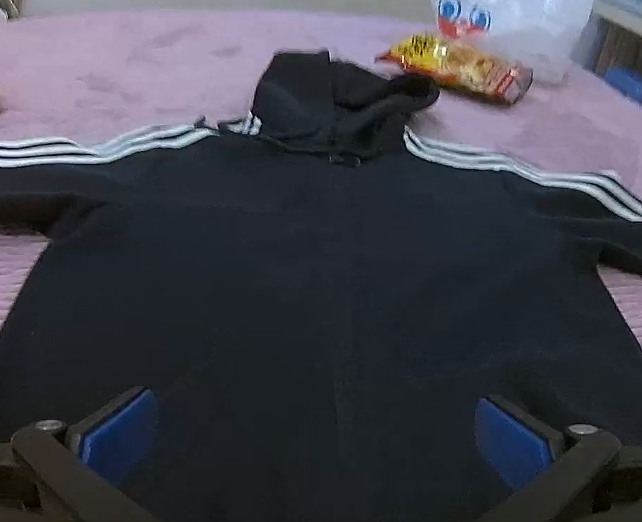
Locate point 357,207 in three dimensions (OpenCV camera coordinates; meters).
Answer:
(0.034, -0.050, 0.484)

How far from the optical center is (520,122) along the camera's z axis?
0.763m

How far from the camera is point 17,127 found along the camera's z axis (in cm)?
60.2

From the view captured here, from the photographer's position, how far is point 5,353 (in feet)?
0.982

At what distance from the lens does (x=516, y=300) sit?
0.388m

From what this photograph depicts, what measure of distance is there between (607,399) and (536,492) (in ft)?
0.956

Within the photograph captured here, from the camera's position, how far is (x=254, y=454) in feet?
0.873

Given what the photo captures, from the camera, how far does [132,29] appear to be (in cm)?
105.7

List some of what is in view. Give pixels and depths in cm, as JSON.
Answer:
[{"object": "black hoodie", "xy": [308, 279], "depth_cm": 39.3}]

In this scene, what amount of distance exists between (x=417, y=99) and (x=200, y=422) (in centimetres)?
54.3

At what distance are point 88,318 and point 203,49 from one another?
2.447 ft

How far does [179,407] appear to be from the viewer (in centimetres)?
28.8

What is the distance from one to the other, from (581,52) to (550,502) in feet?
8.143

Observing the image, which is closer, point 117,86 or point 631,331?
point 631,331

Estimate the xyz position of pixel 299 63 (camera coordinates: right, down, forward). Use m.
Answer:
(-0.030, -0.279, 0.707)

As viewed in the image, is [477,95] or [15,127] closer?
[15,127]

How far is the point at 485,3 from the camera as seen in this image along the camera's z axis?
1.036 meters
